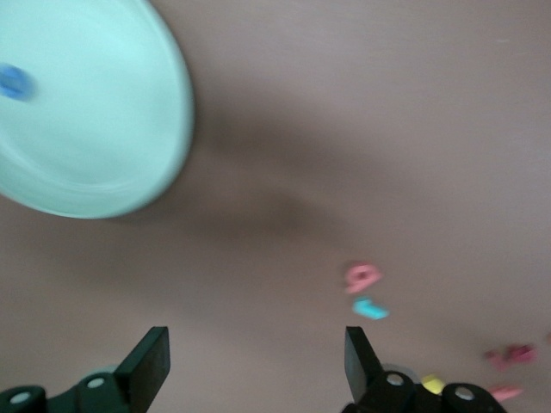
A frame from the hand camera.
camera range to pixel x=8, y=231 - 322 millimetres
estimated depth of pixel x=374, y=261 - 331 millimetres
measured depth of pixel x=43, y=234 - 323 millimetres
farthest of pixel x=263, y=160 and pixel x=235, y=393 - Pixel x=235, y=393
pixel x=389, y=170 distance from viewpoint - 293 millimetres
